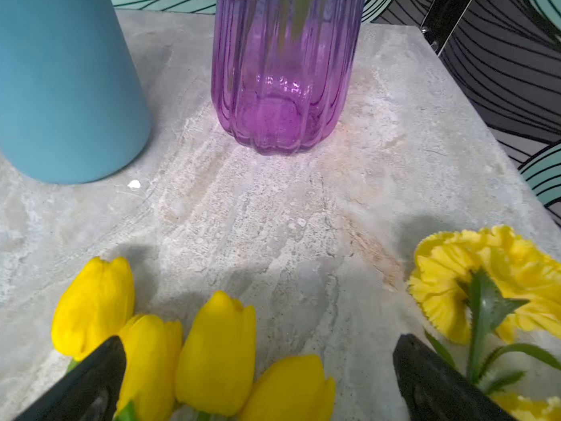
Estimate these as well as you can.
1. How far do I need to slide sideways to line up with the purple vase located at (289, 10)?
1.8 centimetres to the right, roughly.
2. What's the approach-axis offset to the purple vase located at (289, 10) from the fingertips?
Around 11.9 centimetres to go.
